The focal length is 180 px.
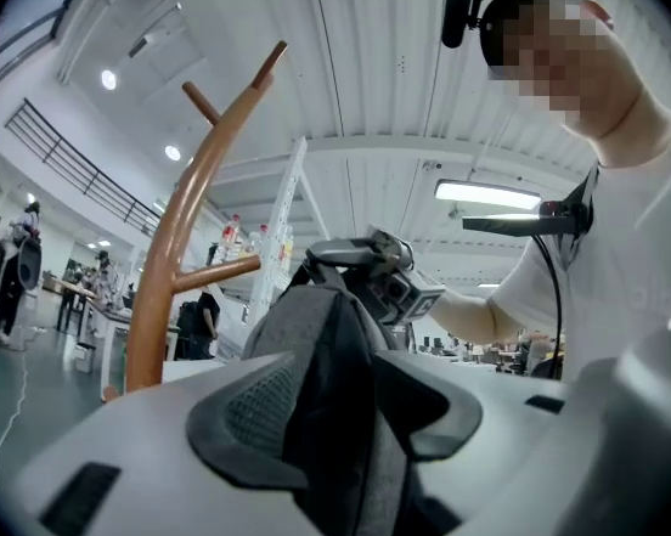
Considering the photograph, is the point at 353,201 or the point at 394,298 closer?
the point at 394,298

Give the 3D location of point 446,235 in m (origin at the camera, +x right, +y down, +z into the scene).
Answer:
(1.902, -0.563, 2.840)

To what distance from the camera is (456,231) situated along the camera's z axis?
2.696m

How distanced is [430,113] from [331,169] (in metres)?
1.121

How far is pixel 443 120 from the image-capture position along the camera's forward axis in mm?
1167

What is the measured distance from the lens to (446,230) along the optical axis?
270.3cm

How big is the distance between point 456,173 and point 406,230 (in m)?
1.290

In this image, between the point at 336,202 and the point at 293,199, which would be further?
the point at 336,202

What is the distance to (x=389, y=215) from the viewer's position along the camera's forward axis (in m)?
2.544

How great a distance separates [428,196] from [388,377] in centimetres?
245.4

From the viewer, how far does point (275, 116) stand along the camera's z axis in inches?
50.50

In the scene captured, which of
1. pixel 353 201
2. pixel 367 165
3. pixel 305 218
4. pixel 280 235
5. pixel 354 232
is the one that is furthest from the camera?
pixel 354 232

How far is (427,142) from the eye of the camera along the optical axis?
1.305m

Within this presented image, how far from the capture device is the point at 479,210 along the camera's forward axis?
2.120 m

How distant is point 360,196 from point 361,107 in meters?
1.114

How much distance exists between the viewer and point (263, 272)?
44.9 centimetres

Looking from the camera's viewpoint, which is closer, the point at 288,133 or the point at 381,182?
the point at 288,133

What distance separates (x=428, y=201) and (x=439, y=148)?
3.084 feet

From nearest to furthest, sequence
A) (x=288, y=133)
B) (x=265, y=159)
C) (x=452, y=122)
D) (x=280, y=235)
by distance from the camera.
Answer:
(x=280, y=235) < (x=265, y=159) < (x=452, y=122) < (x=288, y=133)

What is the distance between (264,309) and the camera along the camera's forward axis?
443 millimetres

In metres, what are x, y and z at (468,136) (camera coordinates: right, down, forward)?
(1.205, -1.189, 1.232)

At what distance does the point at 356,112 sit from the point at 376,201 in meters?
1.188

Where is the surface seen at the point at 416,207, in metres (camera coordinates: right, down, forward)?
(1.088, -0.820, 2.288)
